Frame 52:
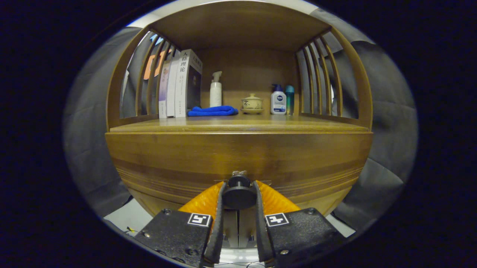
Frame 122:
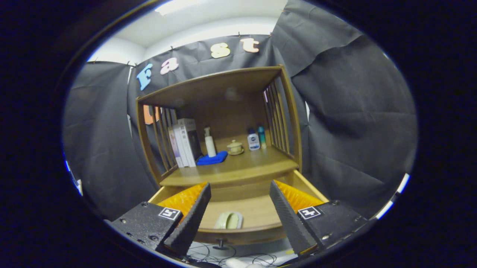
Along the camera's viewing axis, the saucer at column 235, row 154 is six hundred twenty-five millimetres out.
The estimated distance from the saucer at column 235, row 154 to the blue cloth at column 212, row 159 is one hundred twenty-five millimetres.
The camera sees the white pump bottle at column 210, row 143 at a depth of six hundred forty-two millimetres.
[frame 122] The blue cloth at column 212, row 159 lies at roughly five hundred sixty millimetres from the camera.
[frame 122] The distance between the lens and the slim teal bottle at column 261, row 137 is six hundred seventy-two millimetres.
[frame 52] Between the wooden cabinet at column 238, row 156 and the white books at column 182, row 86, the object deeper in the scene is the white books.
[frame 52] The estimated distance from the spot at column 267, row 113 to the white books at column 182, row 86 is three hundred thirty-three millimetres.
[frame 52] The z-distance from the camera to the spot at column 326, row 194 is one hundred fifty-nine millimetres.
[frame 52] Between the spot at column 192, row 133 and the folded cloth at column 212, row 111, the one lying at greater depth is the folded cloth at column 212, row 111.
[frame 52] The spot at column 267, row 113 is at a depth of four hundred sixty-seven millimetres.
